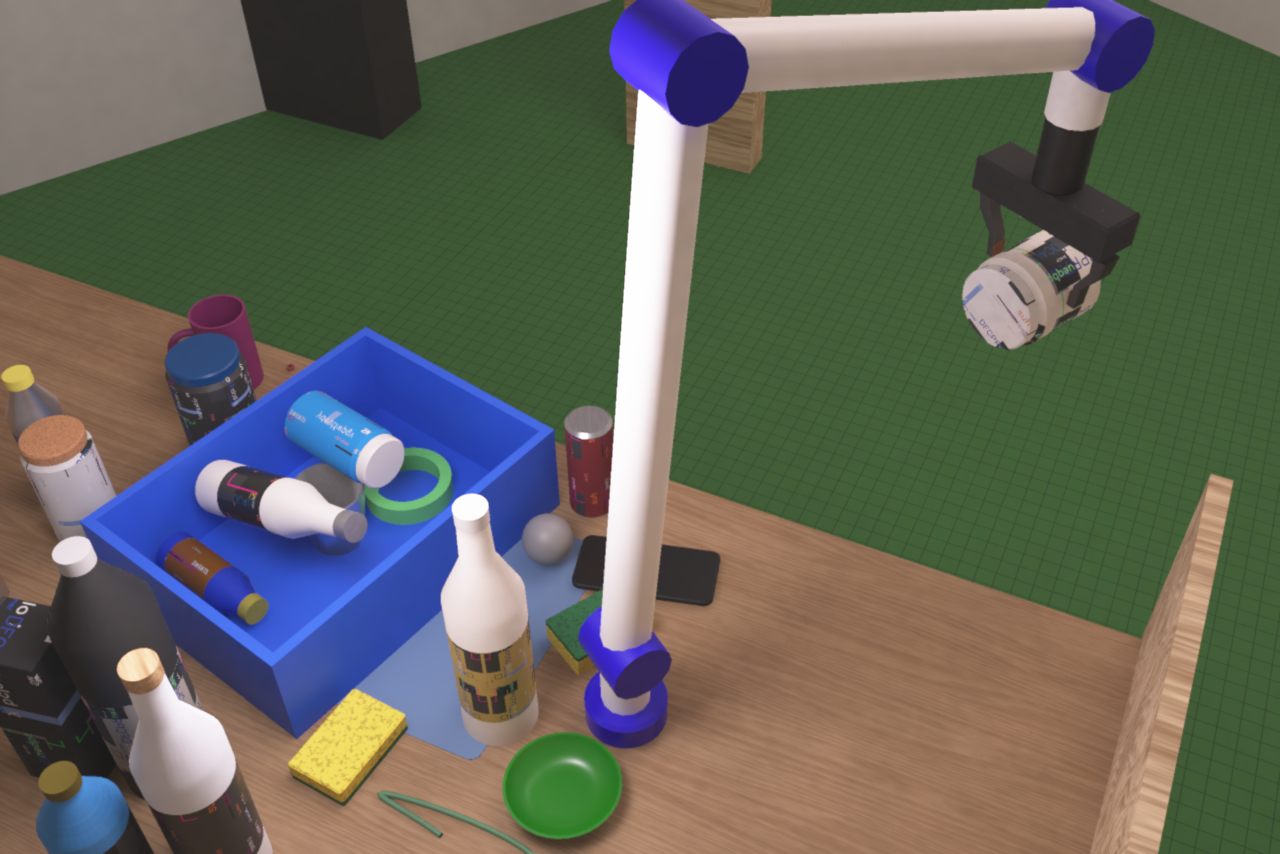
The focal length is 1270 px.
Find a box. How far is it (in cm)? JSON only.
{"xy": [43, 697], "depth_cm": 110.9}
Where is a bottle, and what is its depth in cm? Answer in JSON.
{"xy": [274, 503], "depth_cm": 129.8}
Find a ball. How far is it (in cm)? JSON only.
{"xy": [547, 539], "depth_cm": 137.7}
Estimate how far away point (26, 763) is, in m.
1.211
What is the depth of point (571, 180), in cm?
339.1
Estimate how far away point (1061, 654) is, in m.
1.321
